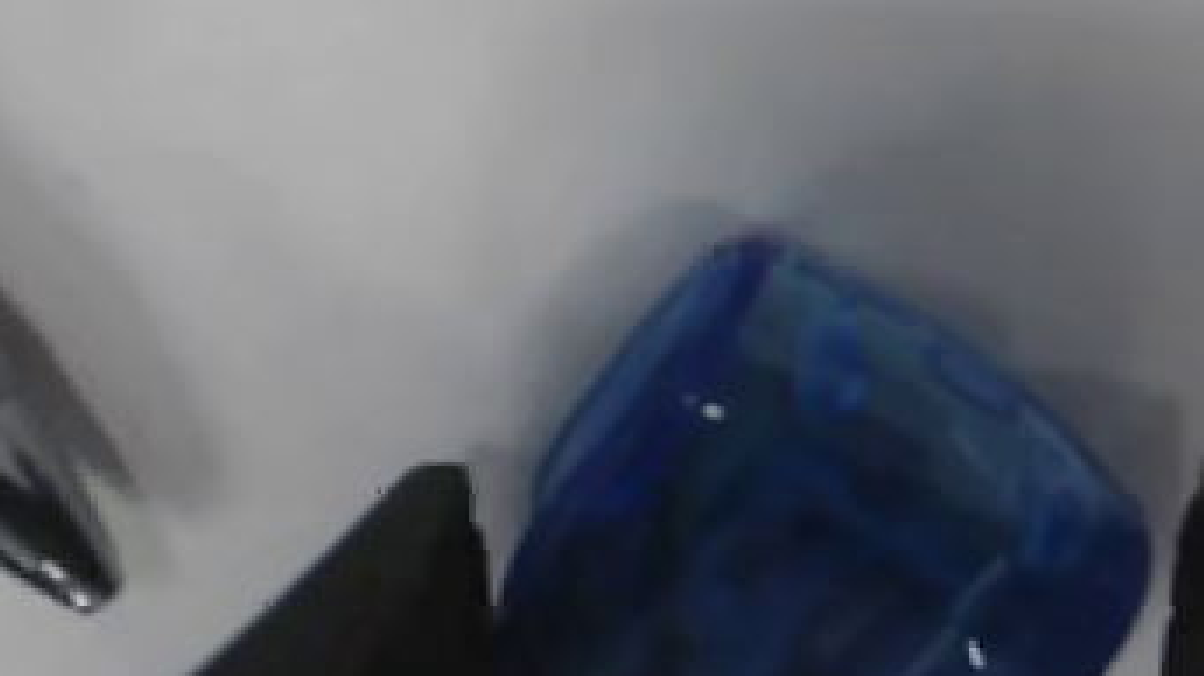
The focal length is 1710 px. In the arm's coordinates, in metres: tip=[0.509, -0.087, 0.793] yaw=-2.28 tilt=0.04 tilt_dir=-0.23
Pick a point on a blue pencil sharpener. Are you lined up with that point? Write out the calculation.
Blue pencil sharpener: at (813, 583)
Going straight down, the gripper lands at: (821, 507)
Gap right in the picture ≈ -0.001 m
Gap up in the picture ≈ 0.002 m
Picture right, in the arm's axes = (cos(yaw), sin(yaw)) = (cos(-2.28), sin(-2.28)) = (-0.651, -0.759)
Picture up, in the arm's axes = (-sin(yaw), cos(yaw)) = (0.759, -0.651)
Move = gap right × picture right + gap up × picture up = -0.001 × (-0.651, -0.759) + 0.002 × (0.759, -0.651) = (0.002, -0.001) m
Goal = tip + move = (0.509, -0.087) + (0.002, -0.001) = (0.511, -0.088) m
Length of the move = √(0.002² + (-0.001)²) = 0.002 m
Lined up (within 0.02 m)? 0.002 < 0.02, so yes
